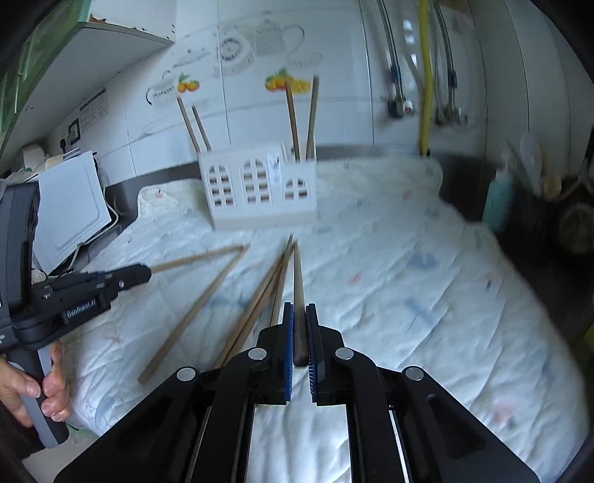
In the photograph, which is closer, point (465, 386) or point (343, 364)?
point (343, 364)

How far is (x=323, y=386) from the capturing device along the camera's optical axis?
65 millimetres

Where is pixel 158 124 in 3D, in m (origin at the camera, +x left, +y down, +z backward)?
(0.369, -0.344, -0.459)

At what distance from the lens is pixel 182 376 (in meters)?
0.06

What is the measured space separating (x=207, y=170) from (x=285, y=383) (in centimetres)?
35.7

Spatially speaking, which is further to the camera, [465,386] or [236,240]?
[236,240]

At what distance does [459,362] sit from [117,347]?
1.114 ft

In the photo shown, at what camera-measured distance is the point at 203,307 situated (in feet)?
0.77

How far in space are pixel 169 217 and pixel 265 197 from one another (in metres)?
0.29

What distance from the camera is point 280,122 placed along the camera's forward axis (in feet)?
1.50

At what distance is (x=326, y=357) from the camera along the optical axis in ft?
0.26

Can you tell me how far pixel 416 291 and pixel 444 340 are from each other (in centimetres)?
7.0

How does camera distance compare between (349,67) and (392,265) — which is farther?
(349,67)

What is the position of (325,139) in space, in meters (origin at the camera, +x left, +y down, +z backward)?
(-0.066, -0.257, -0.468)

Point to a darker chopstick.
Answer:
(297, 282)

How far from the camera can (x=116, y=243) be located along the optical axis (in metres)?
0.41

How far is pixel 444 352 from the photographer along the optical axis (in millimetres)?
153

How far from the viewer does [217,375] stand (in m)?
0.07
